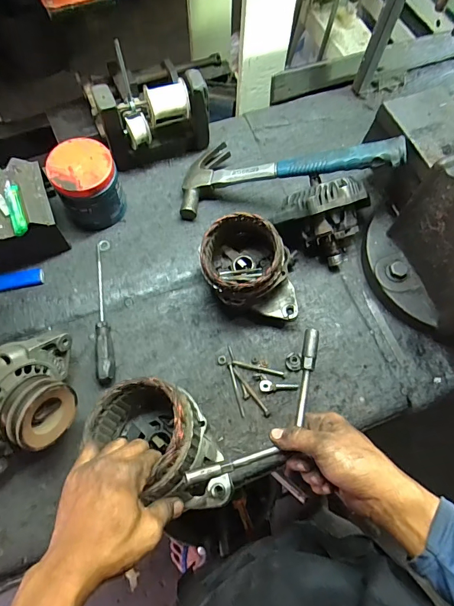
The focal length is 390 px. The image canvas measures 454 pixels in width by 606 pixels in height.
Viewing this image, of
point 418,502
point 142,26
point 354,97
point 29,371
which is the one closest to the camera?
point 418,502

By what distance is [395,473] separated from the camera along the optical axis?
354 mm

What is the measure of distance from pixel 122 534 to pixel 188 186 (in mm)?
498

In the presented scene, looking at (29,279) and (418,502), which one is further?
(29,279)

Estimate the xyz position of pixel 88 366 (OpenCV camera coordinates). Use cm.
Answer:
(-19.7, 9.1, 55.5)

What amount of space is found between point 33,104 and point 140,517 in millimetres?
2354

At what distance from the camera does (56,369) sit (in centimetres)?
50.3

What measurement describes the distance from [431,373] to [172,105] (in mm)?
547

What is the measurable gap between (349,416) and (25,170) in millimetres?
581

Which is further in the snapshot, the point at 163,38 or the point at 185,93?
the point at 163,38

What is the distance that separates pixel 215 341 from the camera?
0.572 meters

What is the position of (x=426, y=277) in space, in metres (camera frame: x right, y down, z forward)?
(0.289, -0.036, 0.562)

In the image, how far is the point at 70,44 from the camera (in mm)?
1994

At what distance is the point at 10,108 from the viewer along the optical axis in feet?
6.676

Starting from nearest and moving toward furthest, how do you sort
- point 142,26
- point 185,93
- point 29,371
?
point 29,371 < point 185,93 < point 142,26

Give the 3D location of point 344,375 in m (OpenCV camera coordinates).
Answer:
(0.169, 0.104, 0.554)

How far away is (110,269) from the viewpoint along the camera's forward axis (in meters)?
0.605

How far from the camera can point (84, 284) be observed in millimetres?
595

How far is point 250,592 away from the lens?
1.062 ft

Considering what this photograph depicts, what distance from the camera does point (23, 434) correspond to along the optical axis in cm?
42.3

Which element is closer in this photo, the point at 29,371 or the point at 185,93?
the point at 29,371

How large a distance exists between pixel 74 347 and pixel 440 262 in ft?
1.716

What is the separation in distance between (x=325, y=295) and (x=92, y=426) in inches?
14.87
